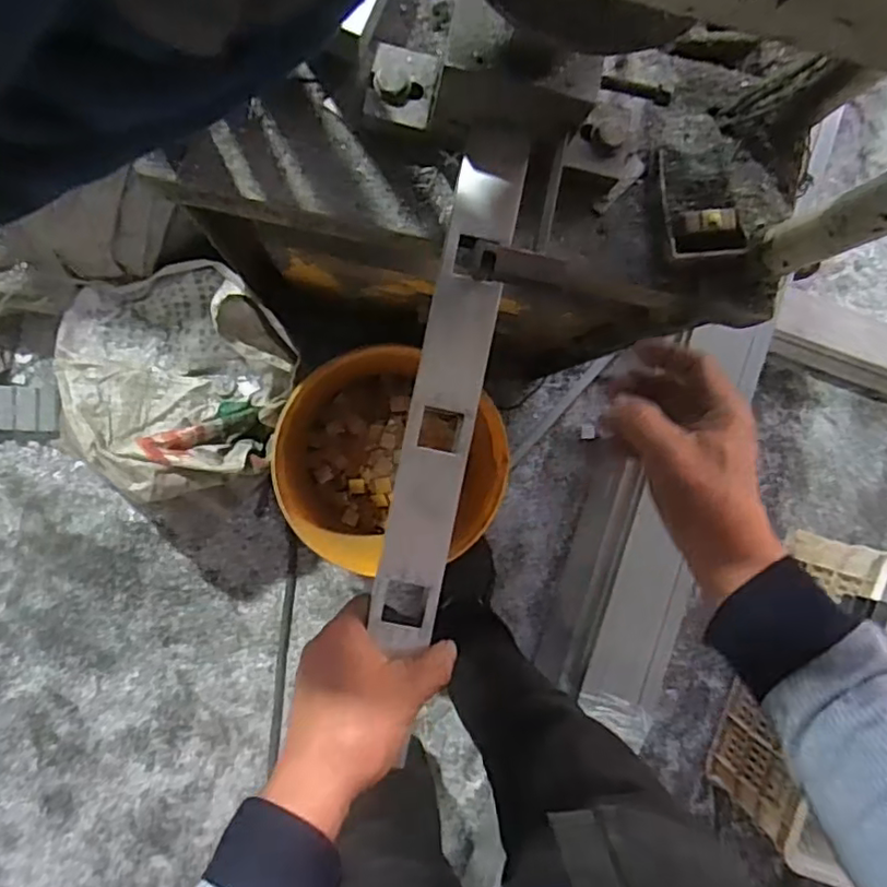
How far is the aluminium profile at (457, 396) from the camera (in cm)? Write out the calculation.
Opposite edges: (498, 140), (394, 651)
True size ≈ 32.5 cm
Apparent size = √((498 − 394)² + (651 − 140)²) = 521 px
Focal length ≈ 670 px
Distance = focal length × true size ÷ apparent size = 670 × 32.5 ÷ 521 = 41.8 cm
